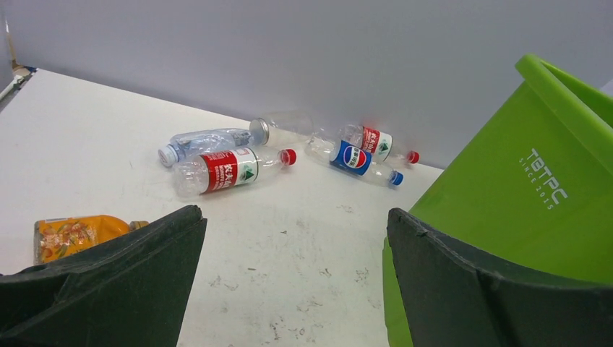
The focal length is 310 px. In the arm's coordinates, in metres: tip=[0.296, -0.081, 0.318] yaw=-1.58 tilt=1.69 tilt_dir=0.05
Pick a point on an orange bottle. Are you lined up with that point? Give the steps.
Orange bottle: at (64, 235)
Where the gripper would land, going straight down: below the image
Offset right in the image ~ -0.175 m
Offset up in the image ~ 0.101 m
Image right, in the arm's axes = (cos(yaw), sin(yaw)) = (cos(-1.58), sin(-1.58)) = (-0.009, -1.000)
Image up, in the arm's axes = (-sin(yaw), cos(yaw)) = (1.000, -0.009)
Move = offset right * image right + offset up * image up = -0.175 * (-0.009, -1.000) + 0.101 * (1.000, -0.009) = (0.103, 0.174) m
Goal = tip + move = (0.296, -0.081) + (0.103, 0.174) = (0.399, 0.093) m
Length of the move = sqrt(0.103**2 + 0.174**2) = 0.202 m
Lined up (within 0.02 m)? 0.202 >= 0.02, so no
